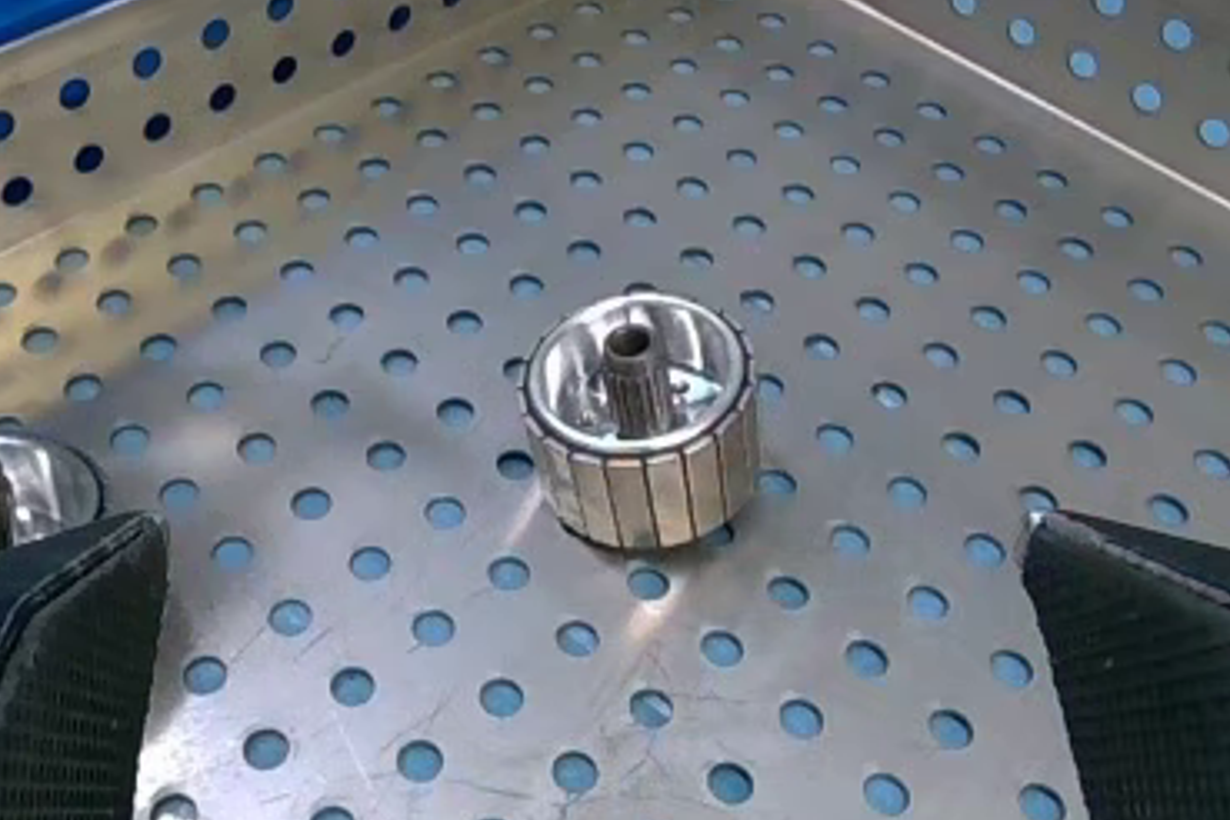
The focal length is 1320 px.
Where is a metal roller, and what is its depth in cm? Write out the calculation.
Location: (641, 388)
Endpoints: (626, 299), (657, 547)
Apparent size = sqrt((657 - 626)^2 + (547 - 299)^2) = 250 px
Real size ≈ 3.9 cm
Distance from the camera = focal length * real size / apparent size = 1320 * 3.9 / 250 = 20.6 cm
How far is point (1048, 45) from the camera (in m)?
0.273
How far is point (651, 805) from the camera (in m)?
0.174
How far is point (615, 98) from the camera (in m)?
0.278
